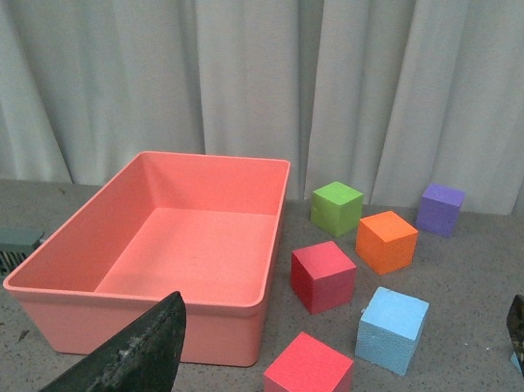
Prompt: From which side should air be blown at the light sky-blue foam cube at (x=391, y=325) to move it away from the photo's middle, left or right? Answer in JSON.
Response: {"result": "left"}

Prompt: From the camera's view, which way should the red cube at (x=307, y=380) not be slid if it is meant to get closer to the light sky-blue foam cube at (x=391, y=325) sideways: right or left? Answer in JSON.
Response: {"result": "left"}

